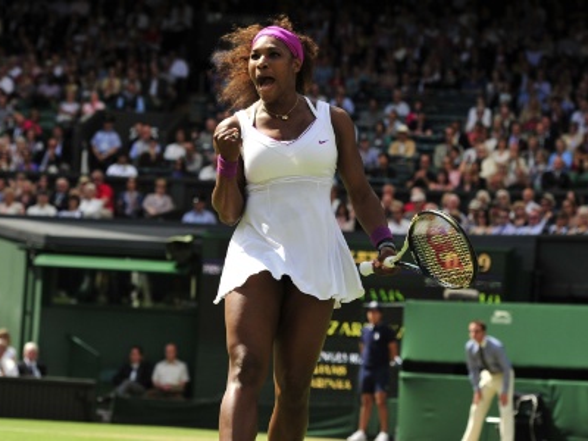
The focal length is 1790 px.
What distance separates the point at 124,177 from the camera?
85.9ft

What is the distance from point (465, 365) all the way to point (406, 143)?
8777 millimetres

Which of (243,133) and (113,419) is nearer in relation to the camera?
(243,133)

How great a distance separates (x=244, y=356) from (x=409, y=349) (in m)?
11.8

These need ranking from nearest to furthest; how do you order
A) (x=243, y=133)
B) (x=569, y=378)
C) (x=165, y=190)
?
(x=243, y=133)
(x=569, y=378)
(x=165, y=190)

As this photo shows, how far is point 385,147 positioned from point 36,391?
8.59m

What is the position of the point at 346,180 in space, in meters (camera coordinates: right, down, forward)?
(0.23, -0.18, 7.91)

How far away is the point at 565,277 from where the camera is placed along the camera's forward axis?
2348cm

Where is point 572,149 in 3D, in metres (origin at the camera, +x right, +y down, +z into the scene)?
(4.15, -1.06, 26.75)

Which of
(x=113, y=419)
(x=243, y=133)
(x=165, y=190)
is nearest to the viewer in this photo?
(x=243, y=133)

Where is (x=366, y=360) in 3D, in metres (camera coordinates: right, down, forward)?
(0.85, 1.63, 20.86)

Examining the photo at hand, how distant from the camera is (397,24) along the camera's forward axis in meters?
33.3

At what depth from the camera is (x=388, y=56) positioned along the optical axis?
31755 millimetres

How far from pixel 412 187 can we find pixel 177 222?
132 inches

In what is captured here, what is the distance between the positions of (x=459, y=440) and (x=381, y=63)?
1383 centimetres

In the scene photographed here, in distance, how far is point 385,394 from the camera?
21.0 metres

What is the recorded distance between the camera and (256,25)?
8.06 metres

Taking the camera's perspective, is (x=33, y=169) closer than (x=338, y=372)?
No

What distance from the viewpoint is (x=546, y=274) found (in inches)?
922

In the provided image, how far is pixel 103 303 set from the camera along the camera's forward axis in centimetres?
2502

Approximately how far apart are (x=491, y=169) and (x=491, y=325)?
7156 mm

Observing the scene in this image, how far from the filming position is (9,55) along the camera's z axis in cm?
3267

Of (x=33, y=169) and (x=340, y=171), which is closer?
(x=340, y=171)
